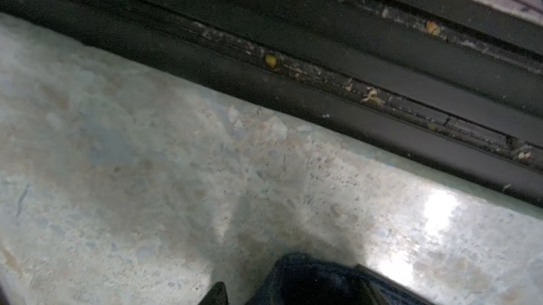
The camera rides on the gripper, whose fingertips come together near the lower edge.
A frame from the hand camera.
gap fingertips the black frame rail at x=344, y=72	0.087 m
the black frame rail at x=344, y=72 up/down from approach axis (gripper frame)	up 0.080 m
